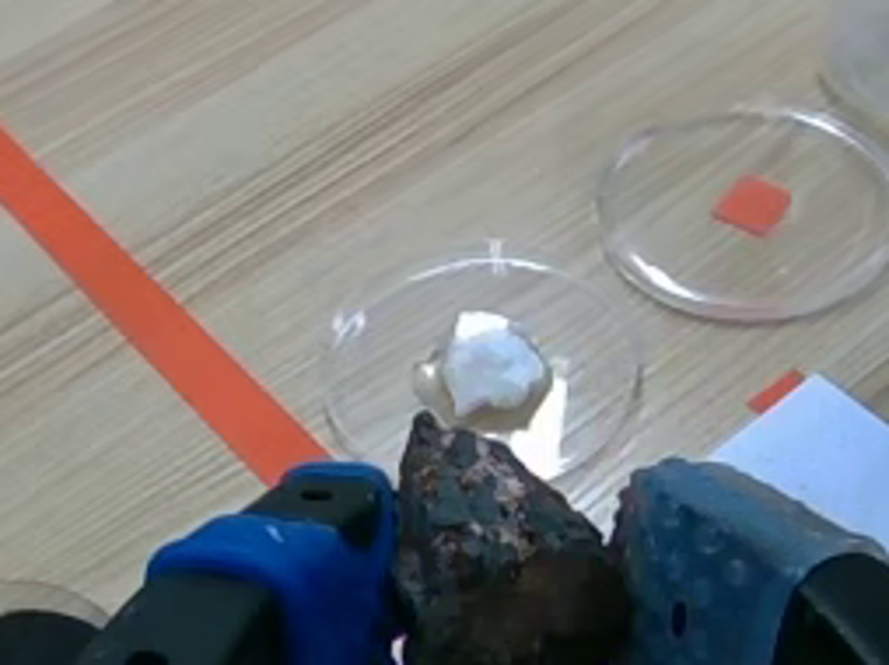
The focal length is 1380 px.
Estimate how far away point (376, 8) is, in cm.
50.9
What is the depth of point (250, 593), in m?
0.113
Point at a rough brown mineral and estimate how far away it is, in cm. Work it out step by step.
Location: (502, 589)
Edges: (397, 586), (621, 586)
Size in pixels = 621 - 397 = 224 px
True size: about 2.3 cm
Distance = focal length * true size / size in pixels = 1380 * 2.3 / 224 = 14.2 cm
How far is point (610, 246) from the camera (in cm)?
42.3
